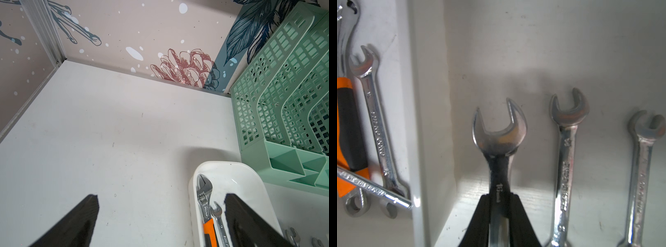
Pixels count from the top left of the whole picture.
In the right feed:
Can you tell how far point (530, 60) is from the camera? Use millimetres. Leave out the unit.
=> 115
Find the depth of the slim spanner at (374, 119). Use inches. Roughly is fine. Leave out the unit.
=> 5
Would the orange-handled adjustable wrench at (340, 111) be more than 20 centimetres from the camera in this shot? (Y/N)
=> N
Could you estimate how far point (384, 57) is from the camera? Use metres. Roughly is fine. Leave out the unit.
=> 0.12
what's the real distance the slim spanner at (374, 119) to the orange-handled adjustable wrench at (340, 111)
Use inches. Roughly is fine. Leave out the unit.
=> 1
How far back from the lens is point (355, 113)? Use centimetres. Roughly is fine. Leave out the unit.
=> 12
